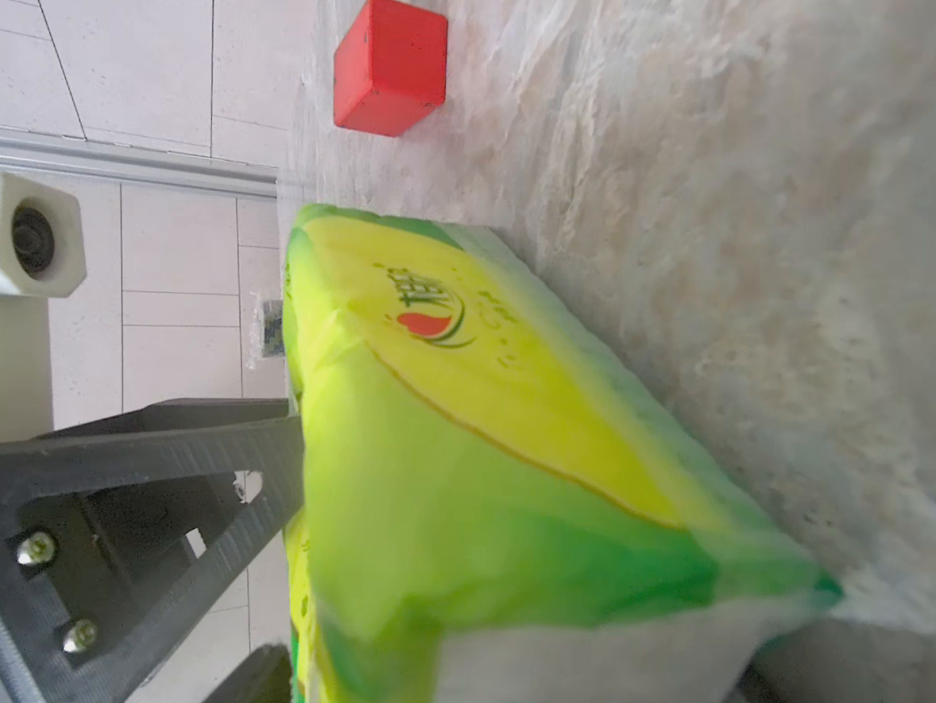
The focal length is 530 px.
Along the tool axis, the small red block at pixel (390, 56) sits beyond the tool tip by 16 centimetres.
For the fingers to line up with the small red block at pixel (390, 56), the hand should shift 4 centimetres to the left.
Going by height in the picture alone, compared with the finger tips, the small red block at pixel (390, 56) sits higher.
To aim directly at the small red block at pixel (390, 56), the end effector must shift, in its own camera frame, up.
